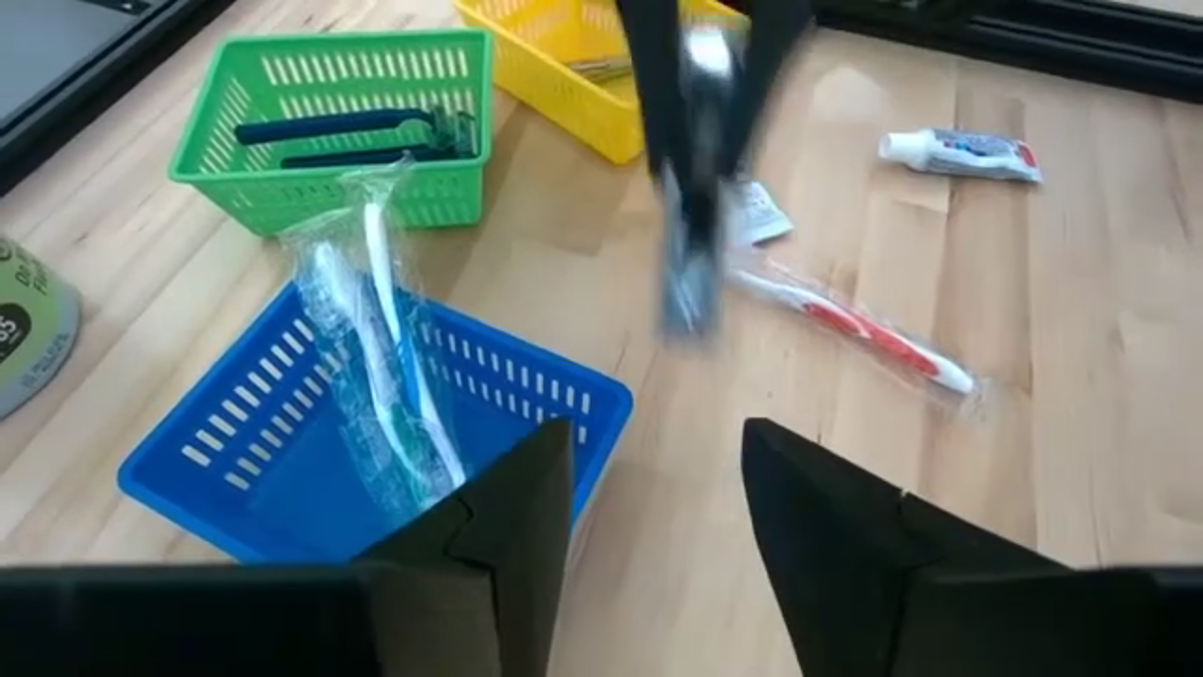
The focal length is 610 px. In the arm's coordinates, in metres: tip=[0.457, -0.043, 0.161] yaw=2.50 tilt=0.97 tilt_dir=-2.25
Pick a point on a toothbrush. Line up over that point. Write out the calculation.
Toothbrush: at (809, 301)
Where the gripper would land: (613, 628)
Gap right in the image: about 0.103 m
Gap up in the image: about 0.154 m
Image right, in the arm's axes = (cos(yaw), sin(yaw)) = (cos(2.50), sin(2.50)) = (-0.801, 0.598)
Image up, in the arm's axes = (-sin(yaw), cos(yaw)) = (-0.598, -0.801)
Move = gap right * image right + gap up * image up = 0.103 * (-0.801, 0.598) + 0.154 * (-0.598, -0.801) = (-0.175, -0.062) m
New position = tip + move = (0.457, -0.043) + (-0.175, -0.062) = (0.282, -0.105) m
Distance to move = sqrt((-0.175)^2 + (-0.062)^2) = 0.186 m
Lined up before moving (within 0.02 m)? 0.186 >= 0.02, so no
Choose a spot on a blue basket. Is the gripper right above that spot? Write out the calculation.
Blue basket: at (239, 467)
Where the gripper would land: (613, 628)
Gap right in the image: about -0.157 m
Gap up in the image: about 0.058 m
Image right, in the arm's axes = (cos(yaw), sin(yaw)) = (cos(2.50), sin(2.50)) = (-0.801, 0.598)
Image up, in the arm's axes = (-sin(yaw), cos(yaw)) = (-0.598, -0.801)
Move = gap right * image right + gap up * image up = -0.157 * (-0.801, 0.598) + 0.058 * (-0.598, -0.801) = (0.091, -0.140) m
New position = tip + move = (0.457, -0.043) + (0.091, -0.140) = (0.548, -0.183) m
Distance to move = sqrt(0.091^2 + (-0.140)^2) = 0.167 m
Lined up (within 0.02 m)? 0.167 >= 0.02, so no
